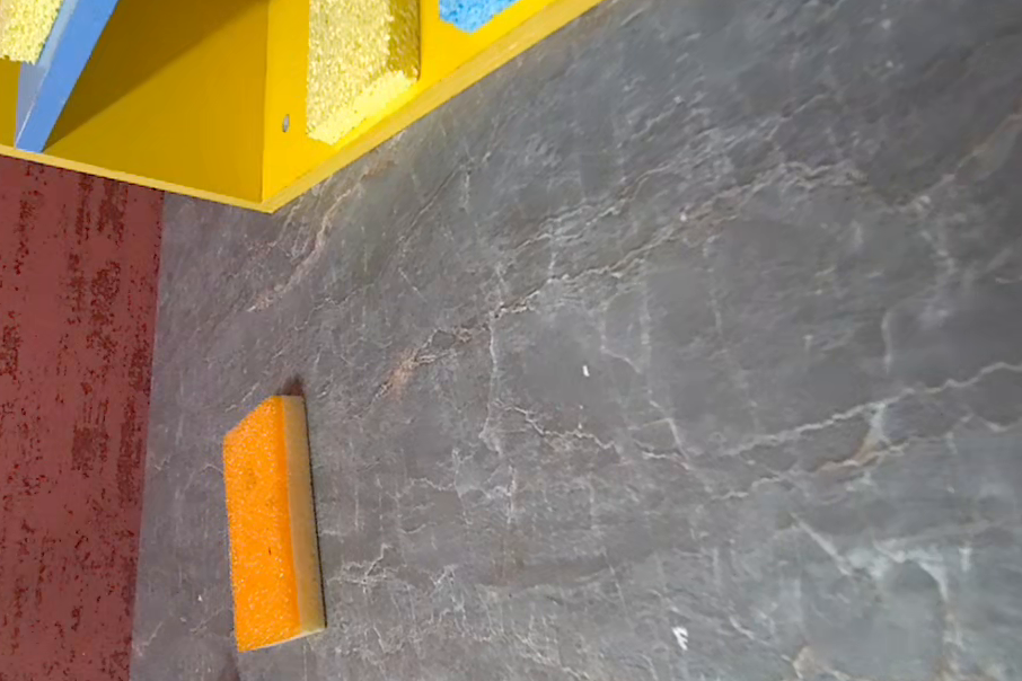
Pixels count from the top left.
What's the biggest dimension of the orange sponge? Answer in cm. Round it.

12 cm.

